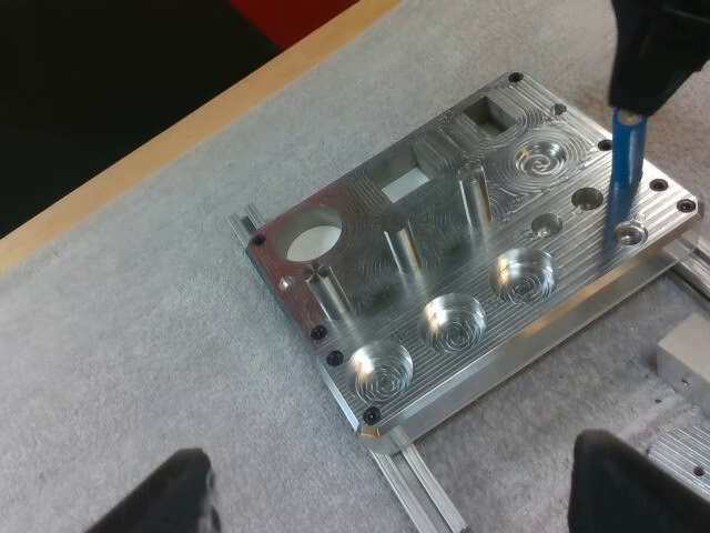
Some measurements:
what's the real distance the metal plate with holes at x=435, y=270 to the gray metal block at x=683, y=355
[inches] 5.8 inches
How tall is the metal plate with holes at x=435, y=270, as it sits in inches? 4.0 inches
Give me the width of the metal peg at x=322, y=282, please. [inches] 0.7 inches
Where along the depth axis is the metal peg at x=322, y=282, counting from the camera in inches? 15.5 inches
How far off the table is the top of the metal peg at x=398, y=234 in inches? 4.0 inches
